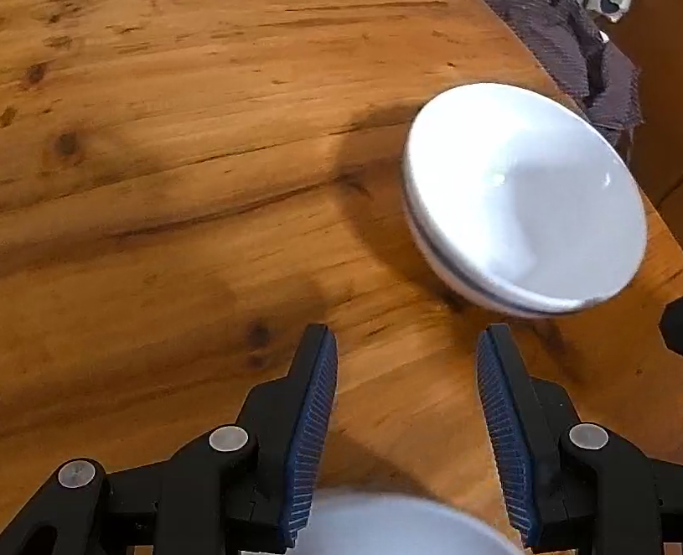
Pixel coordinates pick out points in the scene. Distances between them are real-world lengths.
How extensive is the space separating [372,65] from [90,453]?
0.262 m

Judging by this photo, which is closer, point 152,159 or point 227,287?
point 227,287

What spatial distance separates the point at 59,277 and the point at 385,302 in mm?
145

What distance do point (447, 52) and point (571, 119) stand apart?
0.133 metres

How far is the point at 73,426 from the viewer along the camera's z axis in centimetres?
17.7

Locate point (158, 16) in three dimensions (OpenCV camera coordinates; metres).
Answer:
(-0.123, -0.162, 0.286)

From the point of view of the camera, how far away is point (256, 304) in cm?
21.6

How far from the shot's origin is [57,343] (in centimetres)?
19.0

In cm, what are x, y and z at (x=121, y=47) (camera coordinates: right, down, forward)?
(-13.7, -13.3, 26.8)

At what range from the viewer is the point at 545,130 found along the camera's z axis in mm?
224

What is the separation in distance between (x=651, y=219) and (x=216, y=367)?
0.271 m

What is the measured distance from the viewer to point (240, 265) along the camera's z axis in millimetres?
222

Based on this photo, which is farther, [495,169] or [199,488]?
[495,169]

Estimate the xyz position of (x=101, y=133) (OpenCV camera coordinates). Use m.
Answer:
(-0.126, -0.070, 0.238)

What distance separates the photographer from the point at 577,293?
182mm

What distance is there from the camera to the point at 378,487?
19.0cm

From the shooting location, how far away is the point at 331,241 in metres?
0.237

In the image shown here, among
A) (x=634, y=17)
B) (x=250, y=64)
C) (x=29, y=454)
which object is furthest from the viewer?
(x=634, y=17)

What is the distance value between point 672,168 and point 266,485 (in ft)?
3.384

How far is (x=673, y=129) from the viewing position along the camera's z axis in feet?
2.626

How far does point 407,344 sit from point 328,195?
81 mm

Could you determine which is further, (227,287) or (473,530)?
(227,287)

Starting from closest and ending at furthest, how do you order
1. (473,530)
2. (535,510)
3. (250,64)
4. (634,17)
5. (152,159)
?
1. (535,510)
2. (473,530)
3. (152,159)
4. (250,64)
5. (634,17)
